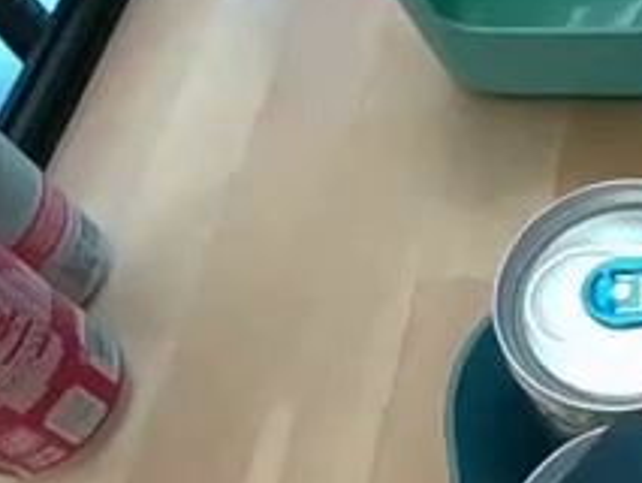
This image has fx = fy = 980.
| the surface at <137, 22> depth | 526 mm. |
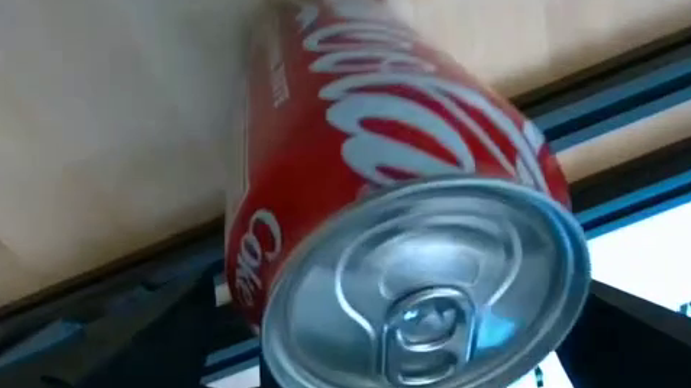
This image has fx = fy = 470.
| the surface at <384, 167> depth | 63 mm. |
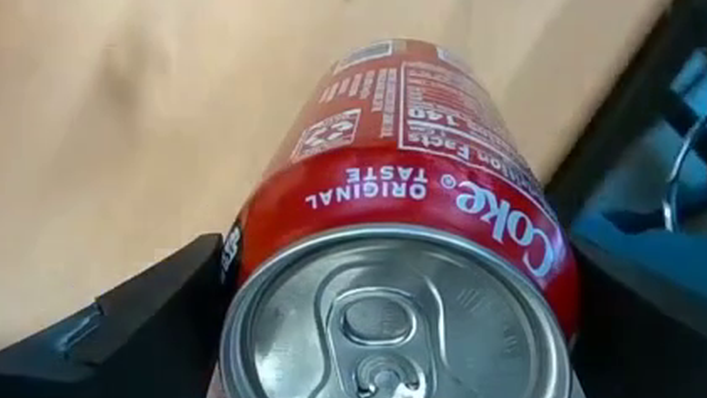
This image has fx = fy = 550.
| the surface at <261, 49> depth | 274 mm. |
